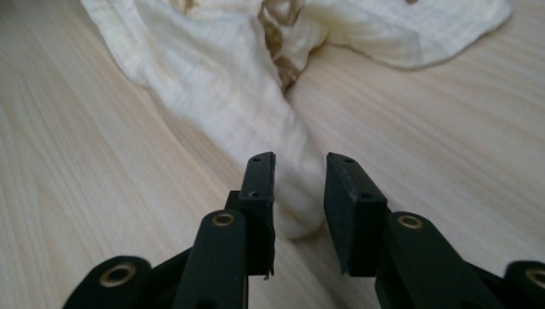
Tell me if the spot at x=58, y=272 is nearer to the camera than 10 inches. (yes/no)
Yes
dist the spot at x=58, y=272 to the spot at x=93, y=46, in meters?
0.151 meters
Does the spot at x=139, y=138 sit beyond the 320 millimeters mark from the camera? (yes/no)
No
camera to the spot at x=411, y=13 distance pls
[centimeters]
16.8 centimeters
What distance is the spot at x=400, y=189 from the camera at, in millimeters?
119 millimeters
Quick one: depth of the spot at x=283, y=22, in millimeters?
144 millimeters
